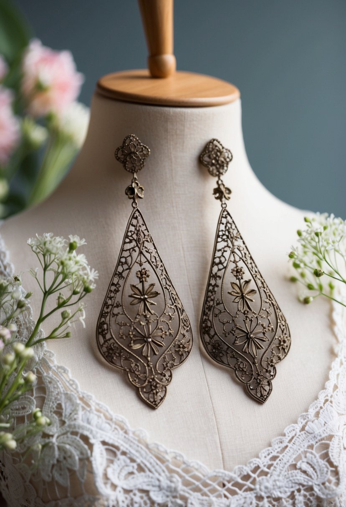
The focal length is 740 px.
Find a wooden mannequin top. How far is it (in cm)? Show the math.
Location: (167, 89)
Endpoints: (98, 85), (239, 93)
Span in pixels = √((239 − 98)² + (93 − 85)²) = 141 px
Real span ≈ 6.4 cm
Depth = focal length × real span ÷ span in pixels = 740 × 6.4 ÷ 141 = 33.6 cm
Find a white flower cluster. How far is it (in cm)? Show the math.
Location: (64, 261)
Endpoints: (36, 235), (94, 287)
Span in pixels = √((94 − 36)² + (287 − 235)²) = 78 px
Real span ≈ 3.0 cm
Depth = focal length × real span ÷ span in pixels = 740 × 3.0 ÷ 78 = 28.5 cm
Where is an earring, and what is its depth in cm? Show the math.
Location: (143, 302)
Endpoints: (129, 136), (151, 405)
Span in pixels = √((151 − 129)² + (405 − 136)²) = 270 px
Real span ≈ 11.4 cm
Depth = focal length × real span ÷ span in pixels = 740 × 11.4 ÷ 270 = 31.2 cm
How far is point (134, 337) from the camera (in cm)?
30.4
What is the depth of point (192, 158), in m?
0.332
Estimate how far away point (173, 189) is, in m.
0.332
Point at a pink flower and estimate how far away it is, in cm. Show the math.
Location: (49, 79)
Endpoints: (38, 40), (54, 112)
Span in pixels = √((54 − 38)² + (112 − 40)²) = 74 px
Real span ≈ 4.6 cm
Depth = focal length × real span ÷ span in pixels = 740 × 4.6 ÷ 74 = 46.0 cm
